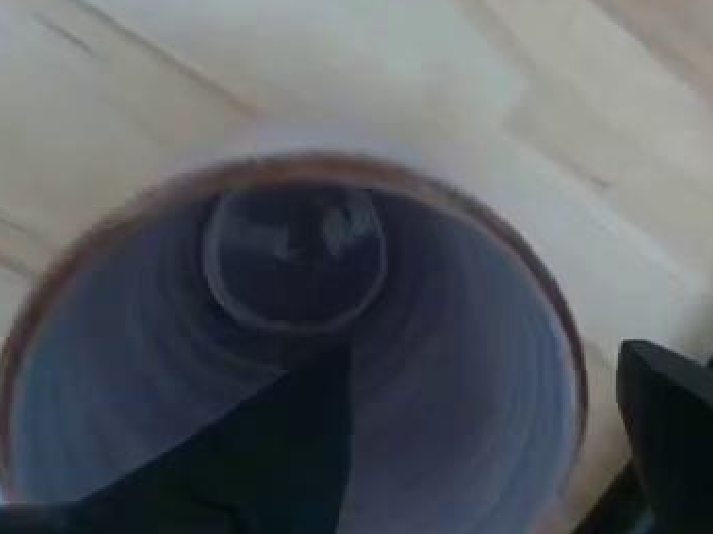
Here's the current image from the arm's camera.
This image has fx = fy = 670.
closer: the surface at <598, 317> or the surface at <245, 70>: The surface at <245, 70>.
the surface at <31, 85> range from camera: 0.177 meters.
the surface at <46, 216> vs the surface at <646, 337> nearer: The surface at <46, 216>.
